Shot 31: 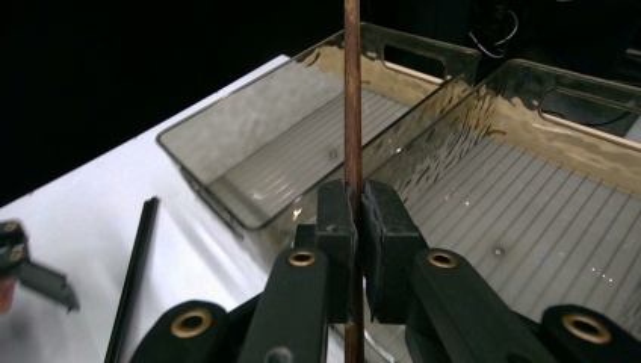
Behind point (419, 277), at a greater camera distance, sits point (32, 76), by 75.8 cm.
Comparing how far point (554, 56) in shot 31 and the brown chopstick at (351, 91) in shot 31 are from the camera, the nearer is the brown chopstick at (351, 91) in shot 31.
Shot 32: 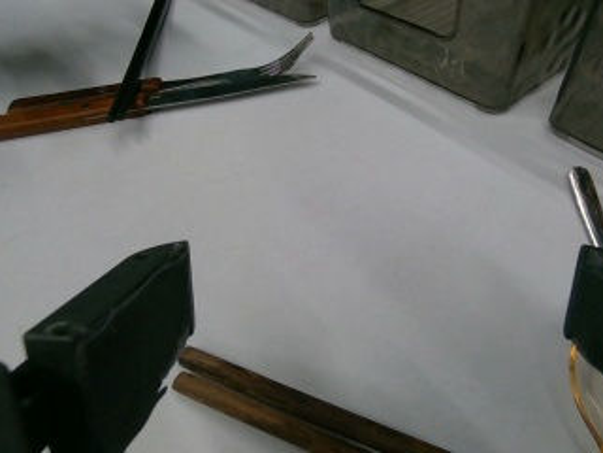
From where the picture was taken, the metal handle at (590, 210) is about 16.6 cm away.
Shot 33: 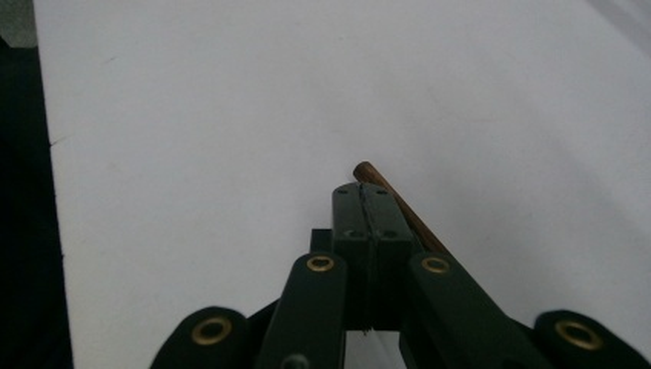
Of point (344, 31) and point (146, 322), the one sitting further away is point (344, 31).
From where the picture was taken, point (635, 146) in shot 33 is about 11.5 cm away.
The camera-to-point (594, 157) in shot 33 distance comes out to 11.5 cm.
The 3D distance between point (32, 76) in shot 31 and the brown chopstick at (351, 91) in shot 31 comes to 104.8 cm.
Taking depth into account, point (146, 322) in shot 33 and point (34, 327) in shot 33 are 14.2 cm apart.
